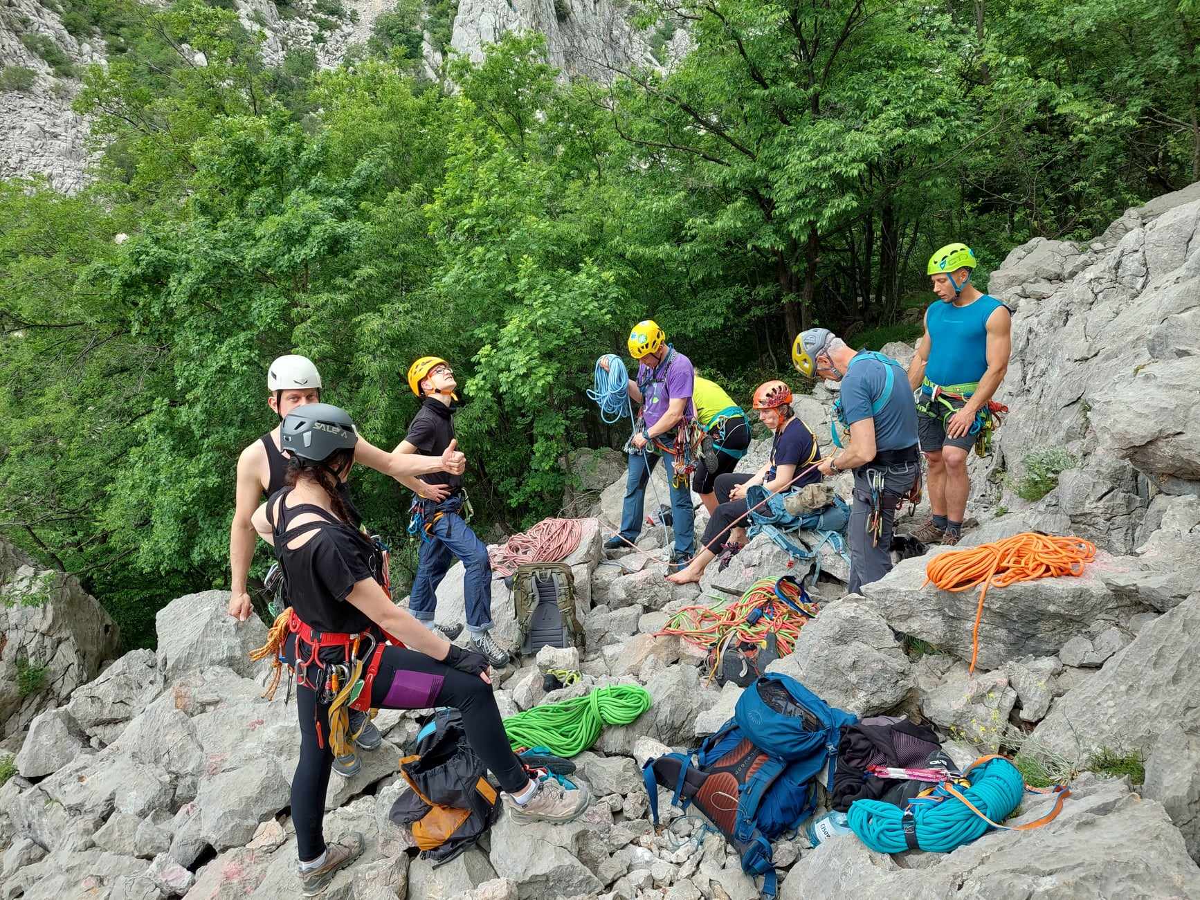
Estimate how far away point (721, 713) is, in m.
3.580
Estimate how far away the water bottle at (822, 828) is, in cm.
277.3
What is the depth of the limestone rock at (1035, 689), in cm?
318.9
